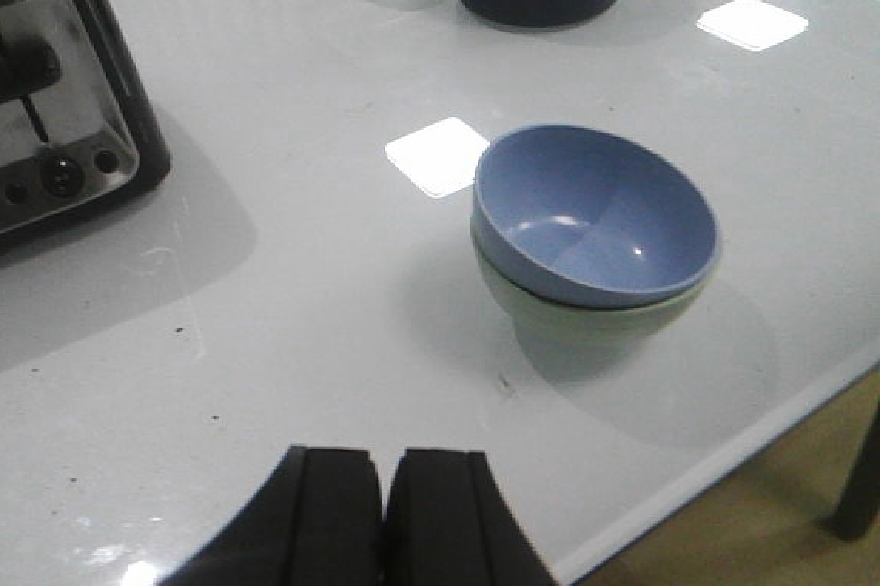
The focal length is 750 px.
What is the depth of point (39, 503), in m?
0.39
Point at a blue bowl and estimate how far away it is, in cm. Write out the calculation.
Position in the image: (583, 218)
Edge pixels: (472, 217), (712, 217)
Size in the image = 712 - 472 = 240 px
True size: about 13.5 cm
Distance = focal length * true size / size in the image = 750 * 13.5 / 240 = 42.2 cm
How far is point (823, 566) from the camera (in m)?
1.13
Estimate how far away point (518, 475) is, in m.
0.38
